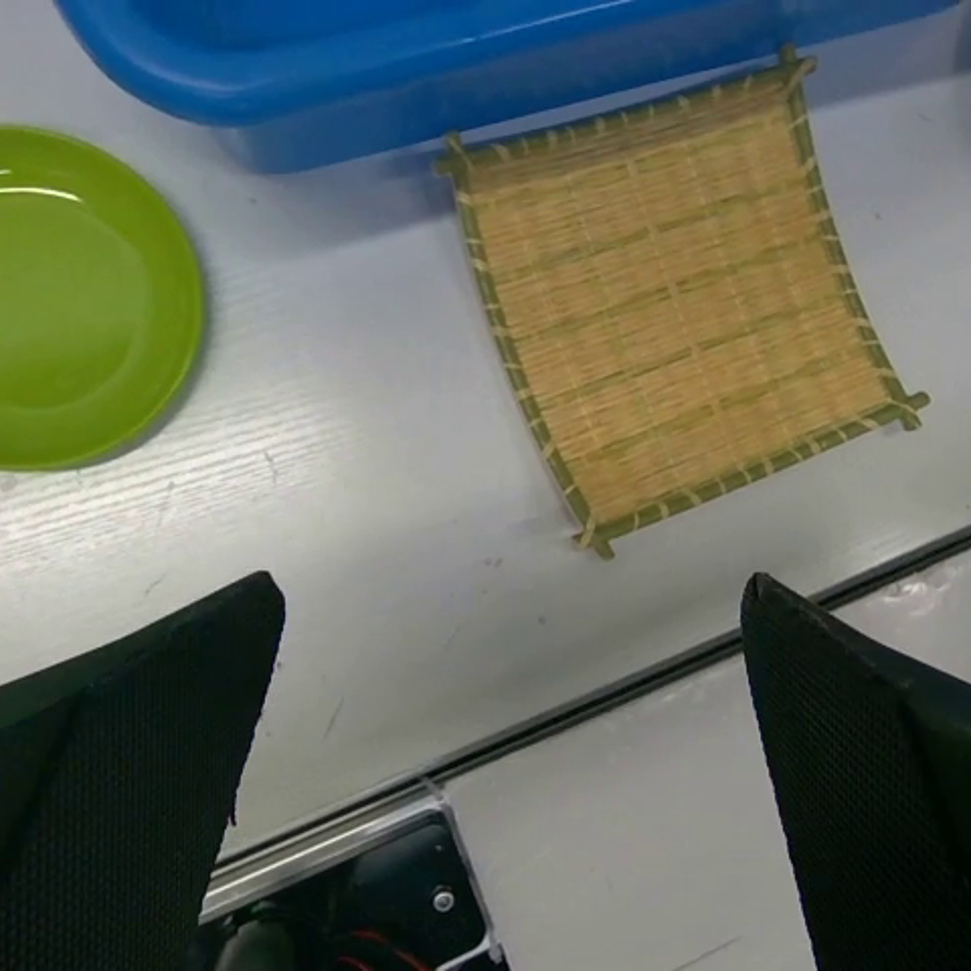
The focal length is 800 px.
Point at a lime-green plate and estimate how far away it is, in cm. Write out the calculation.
Location: (39, 294)
Opposite edges: (48, 130), (48, 470)
Apparent size = 470 − 130 = 340 px
Actual size ≈ 14.9 cm
Distance from the camera = focal length × actual size ÷ apparent size = 800 × 14.9 ÷ 340 = 35.1 cm
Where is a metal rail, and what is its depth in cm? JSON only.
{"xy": [700, 656], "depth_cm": 43.8}
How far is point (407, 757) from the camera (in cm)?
39.8
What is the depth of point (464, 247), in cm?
40.2
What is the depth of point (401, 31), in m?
0.251
